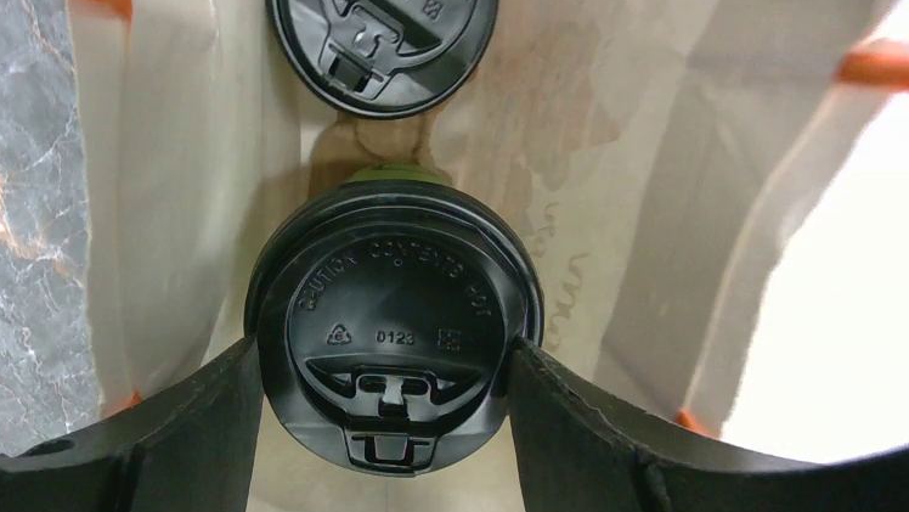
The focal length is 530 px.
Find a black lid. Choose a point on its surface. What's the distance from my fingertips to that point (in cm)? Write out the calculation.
Where the fingertips would meet: at (385, 348), depth ≈ 15.0 cm
Black lid: at (395, 293), depth ≈ 13.9 cm
Ahead = object depth − fingertip depth = 13.9 − 15.0 = -1.1 cm
Right of the fingertips ≈ 0.3 cm
Down from the fingertips ≈ -1.5 cm
Straight-line distance = √(ahead² + right² + down²) = √((-1.1)² + 0.3² + (-1.5)²) = 1.9 cm
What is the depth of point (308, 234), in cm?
13.4
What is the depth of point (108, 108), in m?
0.27
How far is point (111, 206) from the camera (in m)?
0.28
